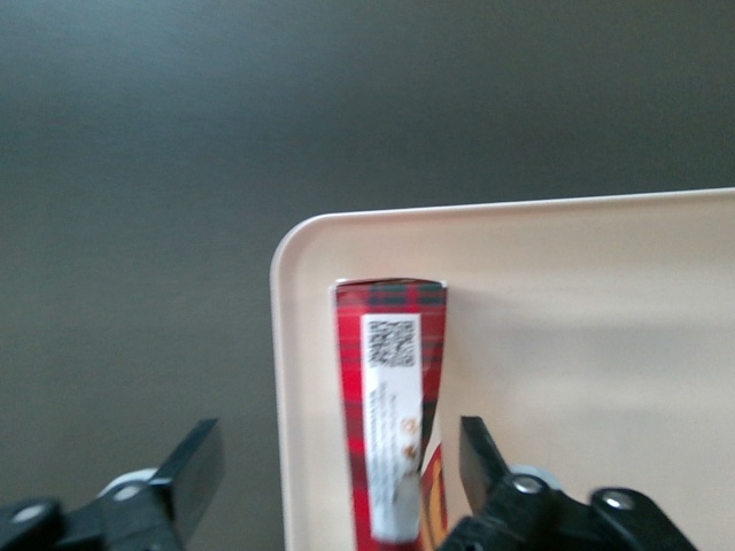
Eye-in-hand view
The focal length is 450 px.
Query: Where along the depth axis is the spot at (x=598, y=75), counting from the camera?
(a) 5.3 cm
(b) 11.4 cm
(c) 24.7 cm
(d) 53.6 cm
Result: c
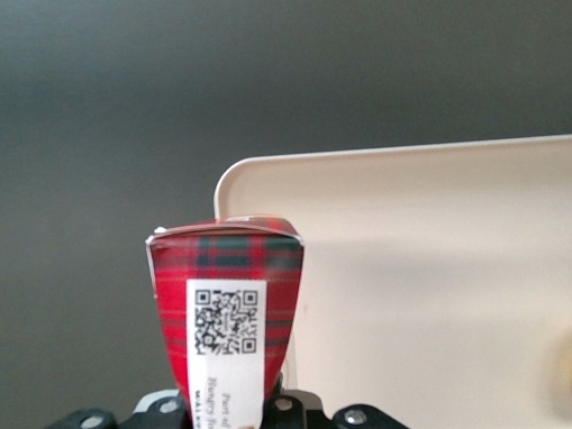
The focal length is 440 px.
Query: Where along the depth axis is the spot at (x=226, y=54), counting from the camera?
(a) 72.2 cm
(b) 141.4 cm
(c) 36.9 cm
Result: c
